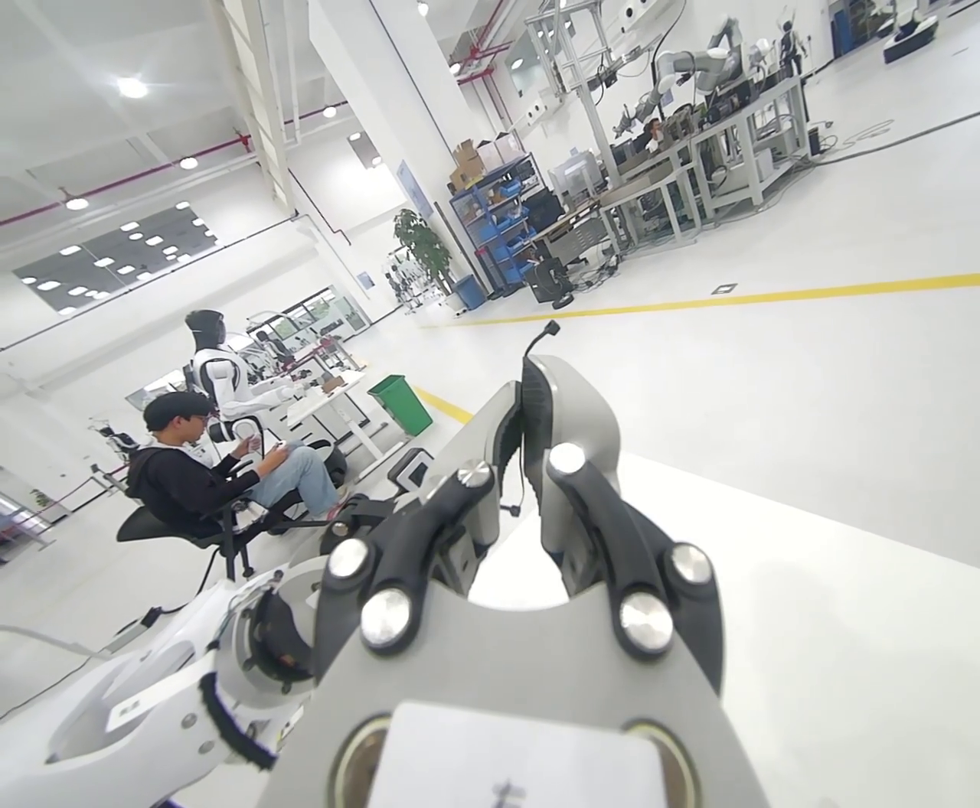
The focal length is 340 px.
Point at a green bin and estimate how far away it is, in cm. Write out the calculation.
Position in the image: (393, 394)
Opposite edges: (382, 380), (425, 428)
Size in the image = √((425 - 382)² + (428 - 380)²) = 64 px
True size ≈ 49.1 cm
Depth = focal length × true size / size in the image = 340 × 49.1 / 64 = 260.8 cm
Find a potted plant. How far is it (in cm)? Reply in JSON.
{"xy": [416, 236], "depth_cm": 538.6}
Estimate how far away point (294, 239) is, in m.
6.360
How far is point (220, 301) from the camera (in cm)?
587.3
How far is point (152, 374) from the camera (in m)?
5.397
